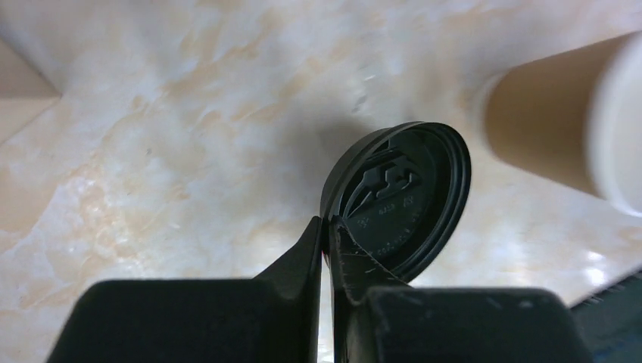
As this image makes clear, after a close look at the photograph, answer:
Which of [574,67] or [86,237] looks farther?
[86,237]

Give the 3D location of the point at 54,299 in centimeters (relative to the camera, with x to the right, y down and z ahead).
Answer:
(-14.7, 6.4, 17.5)

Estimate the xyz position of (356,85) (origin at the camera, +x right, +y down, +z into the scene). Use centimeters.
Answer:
(1.8, -5.7, 19.4)

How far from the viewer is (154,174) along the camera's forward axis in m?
0.17

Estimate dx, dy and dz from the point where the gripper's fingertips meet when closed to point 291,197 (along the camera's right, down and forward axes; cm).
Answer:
(-2.1, -1.0, 4.9)

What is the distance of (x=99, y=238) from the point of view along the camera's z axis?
175 mm

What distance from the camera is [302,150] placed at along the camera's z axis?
7.63 inches

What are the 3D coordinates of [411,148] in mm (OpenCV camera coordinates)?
(45, -17, 171)

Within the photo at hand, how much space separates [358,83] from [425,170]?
2.56 inches

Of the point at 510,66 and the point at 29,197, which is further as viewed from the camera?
the point at 510,66

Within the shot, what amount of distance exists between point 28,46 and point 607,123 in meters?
0.25

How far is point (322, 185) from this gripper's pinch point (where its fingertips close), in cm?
5.5

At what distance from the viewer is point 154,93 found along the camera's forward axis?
6.57 inches

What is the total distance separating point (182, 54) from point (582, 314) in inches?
14.78

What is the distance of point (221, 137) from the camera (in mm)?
180

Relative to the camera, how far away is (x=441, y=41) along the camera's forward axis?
0.663 ft

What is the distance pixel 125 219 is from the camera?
6.93 inches

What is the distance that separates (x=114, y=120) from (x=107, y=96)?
0.040ft

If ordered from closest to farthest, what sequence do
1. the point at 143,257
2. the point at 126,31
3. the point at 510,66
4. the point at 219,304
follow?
the point at 219,304 → the point at 126,31 → the point at 143,257 → the point at 510,66

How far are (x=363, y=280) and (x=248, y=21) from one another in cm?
15.1

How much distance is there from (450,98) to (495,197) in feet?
0.27

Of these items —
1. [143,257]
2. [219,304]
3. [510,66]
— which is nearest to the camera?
[219,304]

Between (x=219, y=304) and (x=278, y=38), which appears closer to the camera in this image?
(x=219, y=304)

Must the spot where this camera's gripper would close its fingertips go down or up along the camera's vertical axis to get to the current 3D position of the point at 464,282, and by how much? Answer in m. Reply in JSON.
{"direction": "down", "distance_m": 0.058}

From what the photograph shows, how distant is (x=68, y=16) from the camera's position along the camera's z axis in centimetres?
15.1

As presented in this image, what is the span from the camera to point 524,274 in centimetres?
26.3

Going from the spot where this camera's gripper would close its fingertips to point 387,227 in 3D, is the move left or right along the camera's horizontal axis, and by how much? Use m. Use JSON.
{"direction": "right", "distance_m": 0.033}
